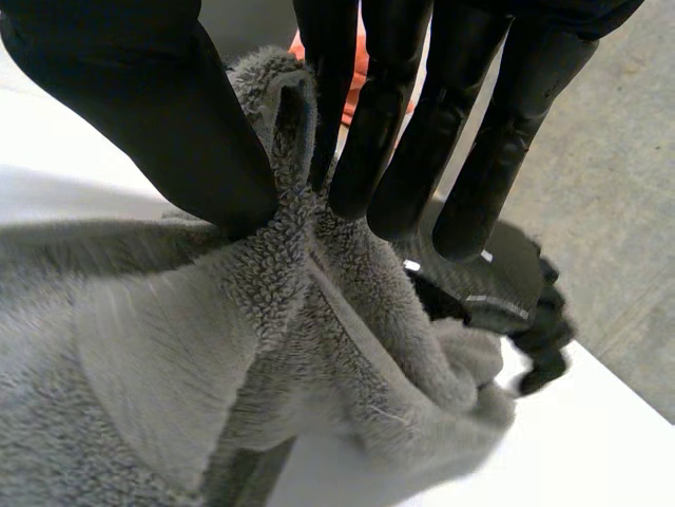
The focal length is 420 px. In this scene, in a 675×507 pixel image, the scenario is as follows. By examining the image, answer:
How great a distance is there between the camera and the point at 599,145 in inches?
27.66

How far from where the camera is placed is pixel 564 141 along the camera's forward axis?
2.459 ft

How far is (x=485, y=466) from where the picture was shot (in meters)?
0.353

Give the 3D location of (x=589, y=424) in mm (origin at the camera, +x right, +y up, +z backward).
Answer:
(301, -205, -486)

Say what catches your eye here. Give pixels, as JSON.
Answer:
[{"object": "towel", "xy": [157, 349]}]

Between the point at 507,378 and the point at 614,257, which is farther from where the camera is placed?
the point at 614,257

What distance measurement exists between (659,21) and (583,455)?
2.177ft

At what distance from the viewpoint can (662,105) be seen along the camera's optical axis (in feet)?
2.087

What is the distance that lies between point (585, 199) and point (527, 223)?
10.9 cm

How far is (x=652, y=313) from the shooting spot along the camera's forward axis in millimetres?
627

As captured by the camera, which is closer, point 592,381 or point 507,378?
point 507,378

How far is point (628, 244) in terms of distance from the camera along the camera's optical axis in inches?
25.94

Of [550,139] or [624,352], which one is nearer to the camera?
[624,352]

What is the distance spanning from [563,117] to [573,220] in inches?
7.54

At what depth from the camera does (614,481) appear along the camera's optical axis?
416 millimetres

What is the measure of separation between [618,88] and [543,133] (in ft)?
0.437

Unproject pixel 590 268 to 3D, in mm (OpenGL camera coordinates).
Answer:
(435, -32, -699)

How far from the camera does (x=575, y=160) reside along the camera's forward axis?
2.401 feet
